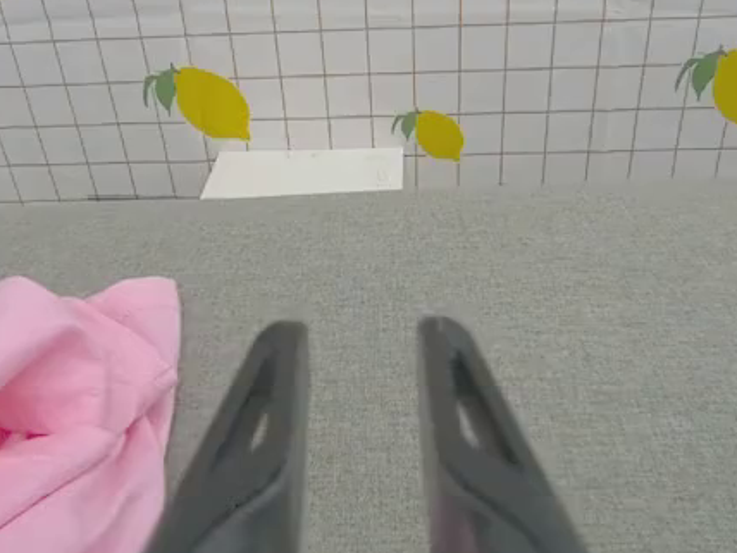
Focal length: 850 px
Prompt: Tell me the distance between the surface at (x=550, y=133) and the surface at (x=620, y=111). Report lengths in mm. Answer in a sentence.
Response: The real-world distance between the surface at (x=550, y=133) and the surface at (x=620, y=111) is approximately 78 mm.

Prompt: Which sits further from the lens, the surface at (x=126, y=326) or the surface at (x=715, y=488)? Answer in a sentence.
Response: Between the surface at (x=715, y=488) and the surface at (x=126, y=326), the one lying at greater depth is the surface at (x=126, y=326).

Prompt: Depth reading at the surface at (x=312, y=4)? Report lengths in mm. Answer in a sentence.
Response: Seen from the camera, the surface at (x=312, y=4) lies at a depth of 882 mm.

Prompt: depth from camera for the surface at (x=620, y=111)
Report lengths in mm. Answer in a sentence.
Response: The distance from the camera to the surface at (x=620, y=111) comes out to 940 mm.

Prompt: How distant is the surface at (x=126, y=326) from the surface at (x=508, y=35)? Report lengths in mm. Answer in a sentence.
Response: The estimated distance from the surface at (x=126, y=326) to the surface at (x=508, y=35) is 673 mm.

